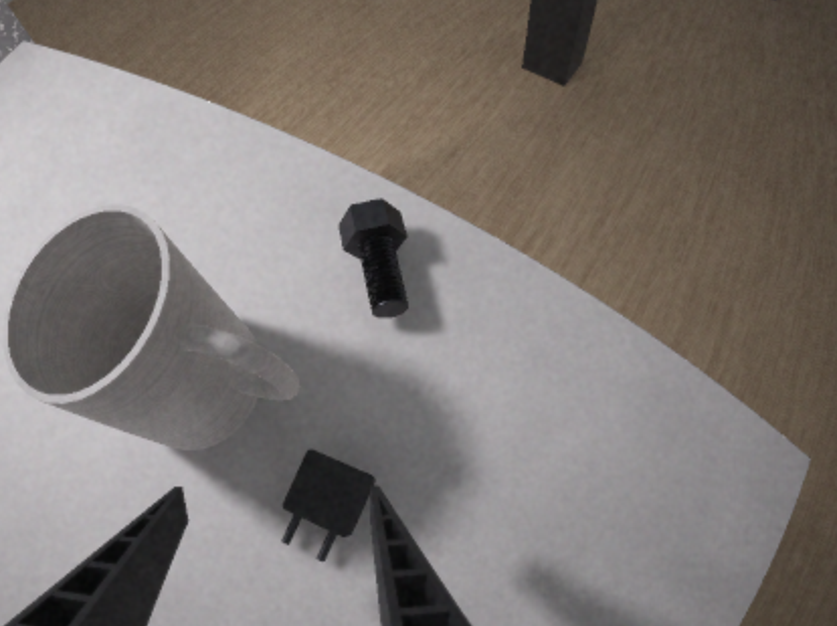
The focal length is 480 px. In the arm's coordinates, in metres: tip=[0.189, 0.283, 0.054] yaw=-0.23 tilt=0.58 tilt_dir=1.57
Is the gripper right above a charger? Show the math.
Charger: pixel (326, 497)
Going straight down, the gripper lands at: (309, 508)
Error right in the image ≈ 0.009 m
Error up in the image ≈ 0.004 m
Image right, in the arm's axes = (cos(yaw), sin(yaw)) = (cos(-0.23), sin(-0.23)) = (0.974, -0.228)
Image up, in the arm's axes = (-sin(yaw), cos(yaw)) = (0.228, 0.974)
Move = error right × image right + error up × image up = 0.009 × (0.974, -0.228) + 0.004 × (0.228, 0.974) = (0.010, 0.002) m
New position = tip + move = (0.189, 0.283) + (0.010, 0.002) = (0.199, 0.285) m
Length of the move = √(0.010² + 0.002²) = 0.010 m
Lined up (within 0.02 m)? 0.010 < 0.02, so yes
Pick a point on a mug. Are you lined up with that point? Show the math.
Mug: pixel (106, 311)
Going straight down, the gripper lands at: (309, 508)
Error right in the image ≈ -0.101 m
Error up in the image ≈ 0.097 m
Image right, in the arm's axes = (cos(yaw), sin(yaw)) = (cos(-0.23), sin(-0.23)) = (0.974, -0.228)
Image up, in the arm's axes = (-sin(yaw), cos(yaw)) = (0.228, 0.974)
Move = error right × image right + error up × image up = -0.101 × (0.974, -0.228) + 0.097 × (0.228, 0.974) = (-0.076, 0.118) m
New position = tip + move = (0.189, 0.283) + (-0.076, 0.118) = (0.113, 0.401) m
Length of the move = √((-0.076)² + 0.118²) = 0.140 m
Lined up (within 0.02 m)? 0.140 ≥ 0.02, so no
